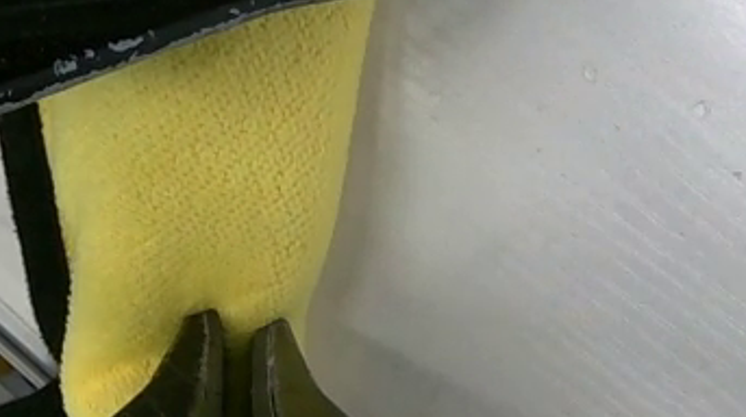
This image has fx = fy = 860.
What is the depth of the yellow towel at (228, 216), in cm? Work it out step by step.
Actual span ≈ 4.6 cm
Edge pixels: (61, 229), (336, 208)
Span in pixels = √((336 − 61)² + (229 − 208)²) = 276 px
Depth = focal length × actual span / span in pixels = 860 × 4.6 / 276 = 14.3 cm
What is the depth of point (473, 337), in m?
0.152
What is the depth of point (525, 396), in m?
0.151
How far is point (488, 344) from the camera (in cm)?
15.1
